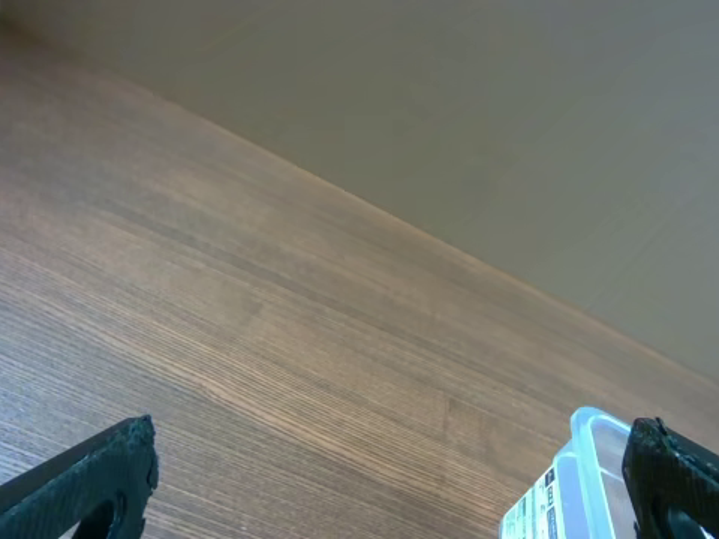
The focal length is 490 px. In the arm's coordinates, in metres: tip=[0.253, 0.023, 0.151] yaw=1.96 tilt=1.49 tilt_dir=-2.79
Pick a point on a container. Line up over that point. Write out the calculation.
Container: pixel (574, 506)
Going straight down, the gripper lands: below the image
Gap right in the image ~ 0.141 m
Gap up in the image ~ 0.075 m
Image right, in the arm's axes = (cos(yaw), sin(yaw)) = (cos(1.96), sin(1.96)) = (-0.379, 0.925)
Image up, in the arm's axes = (-sin(yaw), cos(yaw)) = (-0.925, -0.379)
Move = gap right * image right + gap up * image up = 0.141 * (-0.379, 0.925) + 0.075 * (-0.925, -0.379) = (-0.123, 0.102) m
Target = tip + move = (0.253, 0.023) + (-0.123, 0.102) = (0.130, 0.125) m
Distance to move = sqrt((-0.123)**2 + 0.102**2) = 0.160 m
Lined up to begin with (within 0.02 m)? 0.160 >= 0.02, so no
